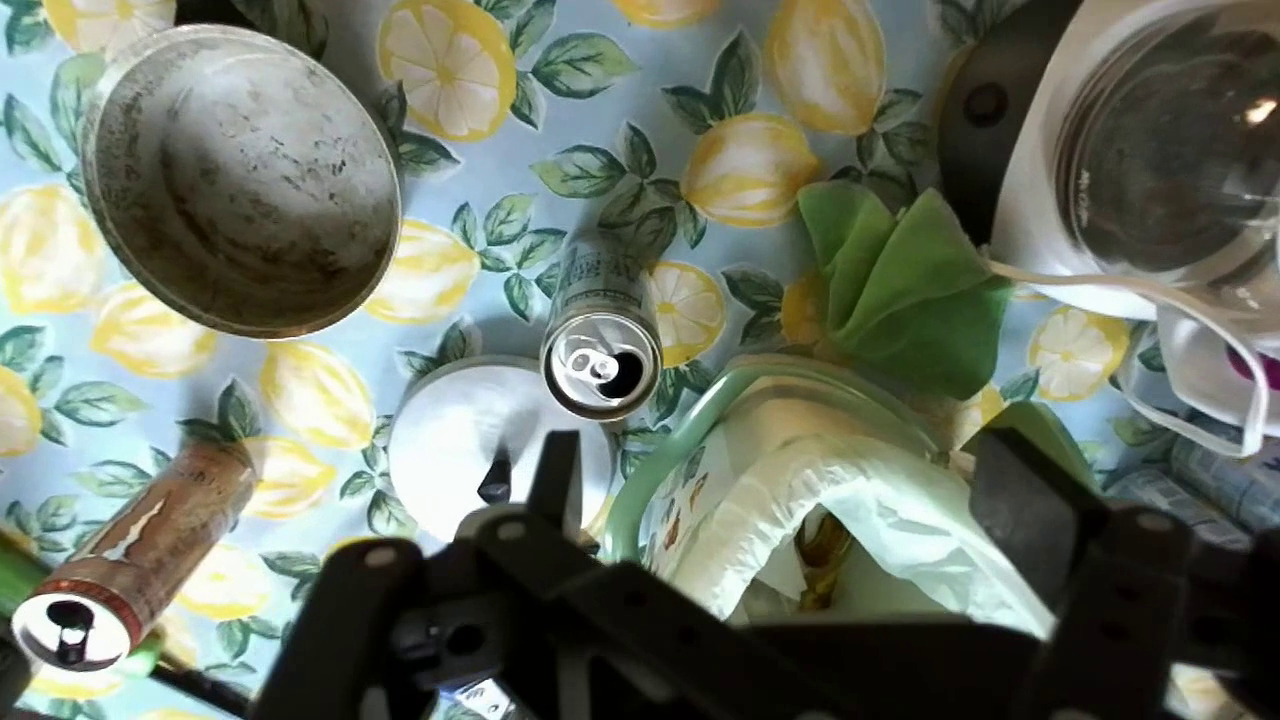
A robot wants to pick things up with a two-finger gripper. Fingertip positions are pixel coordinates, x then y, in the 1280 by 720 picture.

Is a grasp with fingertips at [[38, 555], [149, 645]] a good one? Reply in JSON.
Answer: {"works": true}

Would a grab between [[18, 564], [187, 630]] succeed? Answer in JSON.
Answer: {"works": true}

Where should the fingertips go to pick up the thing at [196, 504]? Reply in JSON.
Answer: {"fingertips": [[36, 558], [169, 635]]}

